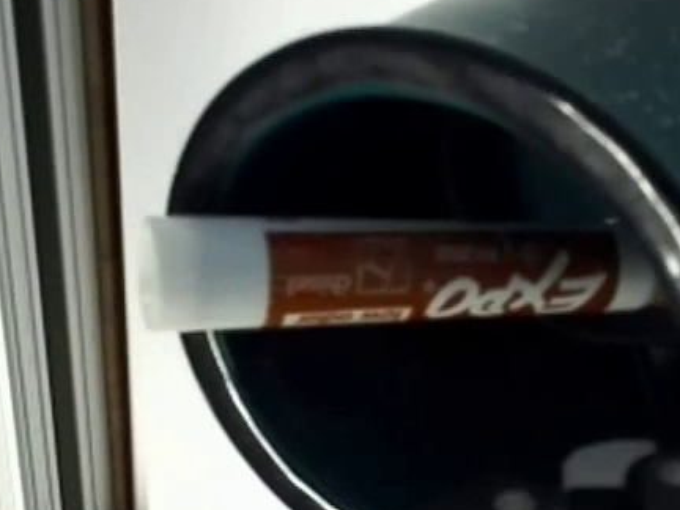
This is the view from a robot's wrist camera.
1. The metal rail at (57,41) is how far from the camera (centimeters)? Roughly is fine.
31 centimeters
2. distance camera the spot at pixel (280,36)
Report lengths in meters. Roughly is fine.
0.29 meters
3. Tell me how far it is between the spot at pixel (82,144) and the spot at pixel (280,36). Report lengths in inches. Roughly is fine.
3 inches
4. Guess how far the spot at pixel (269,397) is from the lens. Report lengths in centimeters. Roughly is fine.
21 centimeters
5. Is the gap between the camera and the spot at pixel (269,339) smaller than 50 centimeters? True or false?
true
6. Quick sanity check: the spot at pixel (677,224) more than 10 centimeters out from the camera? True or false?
true
